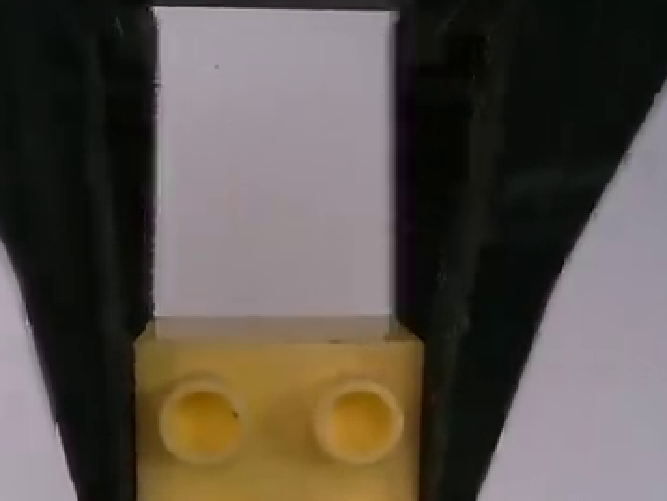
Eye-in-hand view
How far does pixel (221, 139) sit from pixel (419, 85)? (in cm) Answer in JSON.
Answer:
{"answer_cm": 25.5}
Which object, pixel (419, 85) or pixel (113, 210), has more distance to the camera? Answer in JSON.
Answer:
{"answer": "pixel (419, 85)"}
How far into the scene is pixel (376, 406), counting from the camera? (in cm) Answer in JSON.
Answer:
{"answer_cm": 7.6}
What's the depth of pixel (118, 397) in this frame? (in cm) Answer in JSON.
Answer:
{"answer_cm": 7.0}
